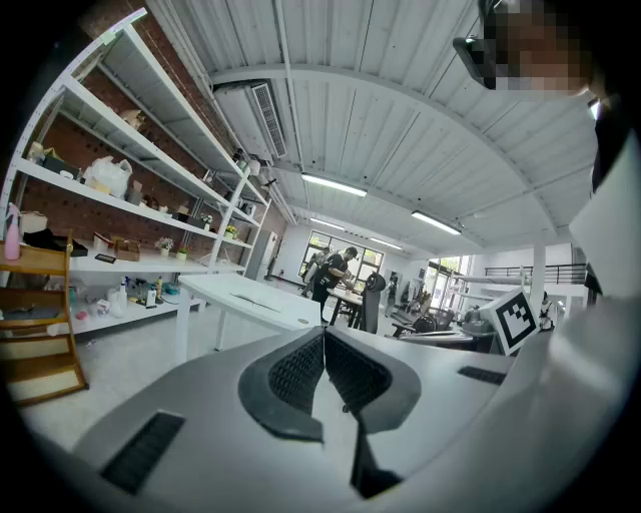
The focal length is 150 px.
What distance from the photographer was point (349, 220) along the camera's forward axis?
473.5cm

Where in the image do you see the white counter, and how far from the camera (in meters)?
(250, 294), 0.865 meters

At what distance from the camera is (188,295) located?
67.4 centimetres

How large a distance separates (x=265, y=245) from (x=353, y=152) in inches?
107.19

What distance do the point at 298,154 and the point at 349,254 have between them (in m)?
2.128

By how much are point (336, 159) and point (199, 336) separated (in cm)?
318.1

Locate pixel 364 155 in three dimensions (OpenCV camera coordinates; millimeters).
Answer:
(678, -1598, 2134)

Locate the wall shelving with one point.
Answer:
(120, 150)

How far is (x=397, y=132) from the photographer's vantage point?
1.508 metres

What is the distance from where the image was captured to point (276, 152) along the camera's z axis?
220.1 cm

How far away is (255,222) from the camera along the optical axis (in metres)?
2.525

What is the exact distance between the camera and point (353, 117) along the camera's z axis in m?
1.512

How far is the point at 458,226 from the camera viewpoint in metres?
2.628

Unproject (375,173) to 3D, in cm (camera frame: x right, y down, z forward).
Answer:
(95.9, -146.7, 245.9)

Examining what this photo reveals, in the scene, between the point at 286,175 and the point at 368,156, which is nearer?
the point at 368,156

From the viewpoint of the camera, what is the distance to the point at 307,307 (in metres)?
1.006

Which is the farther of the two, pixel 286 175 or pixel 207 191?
pixel 286 175

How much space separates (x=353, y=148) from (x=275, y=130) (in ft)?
3.915

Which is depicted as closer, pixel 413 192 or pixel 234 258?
pixel 413 192
